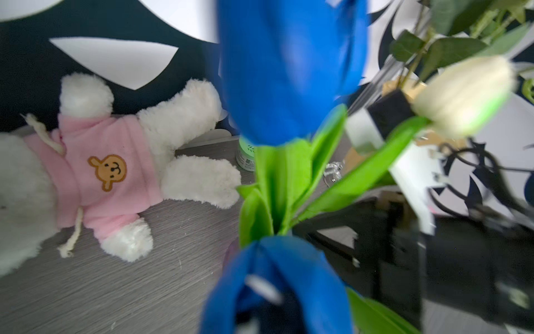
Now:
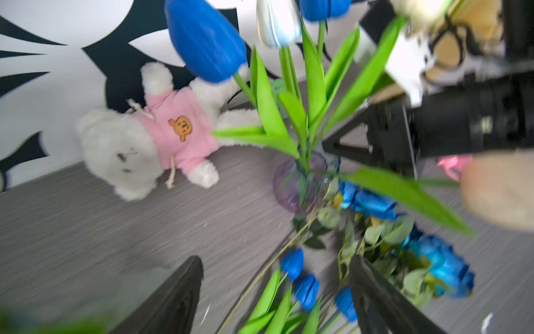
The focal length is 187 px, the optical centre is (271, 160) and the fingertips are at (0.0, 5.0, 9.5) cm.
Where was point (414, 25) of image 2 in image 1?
[430, 131]
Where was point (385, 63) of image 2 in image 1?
[391, 163]
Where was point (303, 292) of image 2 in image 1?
out of view
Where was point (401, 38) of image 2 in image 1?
[413, 142]
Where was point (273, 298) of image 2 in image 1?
out of view
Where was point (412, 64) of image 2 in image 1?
[420, 175]
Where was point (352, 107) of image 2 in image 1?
[342, 202]
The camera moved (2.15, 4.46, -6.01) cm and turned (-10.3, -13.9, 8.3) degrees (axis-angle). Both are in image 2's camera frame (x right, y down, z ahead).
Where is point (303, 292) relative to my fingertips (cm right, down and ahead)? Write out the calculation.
In image 1: out of view, so can't triangulate
Estimated depth: about 28.0 cm
Right of the camera: about 4.7 cm
Down from the camera: about 18.5 cm
Offset = (right, down, depth) - fingertips = (4.7, 18.5, 28.0) - (0.0, 5.0, 9.5) = (4.7, 13.5, 18.5) cm
Between the fingers? no
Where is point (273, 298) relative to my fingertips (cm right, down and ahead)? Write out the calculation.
In image 1: out of view, so can't triangulate
Estimated depth: about 28.7 cm
Right of the camera: about 0.2 cm
Down from the camera: about 19.9 cm
Offset = (right, down, depth) - fingertips = (0.2, 19.9, 28.7) - (0.0, 5.0, 9.5) = (0.2, 14.9, 19.2) cm
Between the fingers? no
